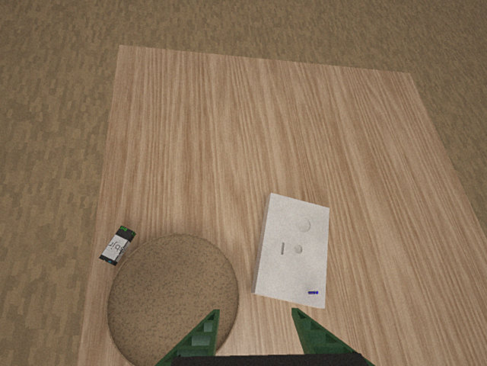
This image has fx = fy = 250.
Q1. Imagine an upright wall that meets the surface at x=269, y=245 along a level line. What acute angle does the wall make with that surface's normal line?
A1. 0 deg

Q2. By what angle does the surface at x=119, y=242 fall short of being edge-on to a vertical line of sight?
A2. 90 deg

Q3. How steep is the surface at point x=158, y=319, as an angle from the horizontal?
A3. 0 deg

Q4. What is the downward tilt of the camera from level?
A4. 64 deg

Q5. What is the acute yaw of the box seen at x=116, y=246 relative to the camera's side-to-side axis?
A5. 66 deg

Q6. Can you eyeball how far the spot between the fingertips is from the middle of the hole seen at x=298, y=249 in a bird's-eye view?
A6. 15cm

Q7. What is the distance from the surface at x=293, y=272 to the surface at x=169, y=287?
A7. 19cm

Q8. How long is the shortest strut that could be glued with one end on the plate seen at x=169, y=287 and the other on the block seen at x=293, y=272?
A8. 2cm

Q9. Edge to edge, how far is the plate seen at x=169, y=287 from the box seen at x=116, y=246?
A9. 1cm

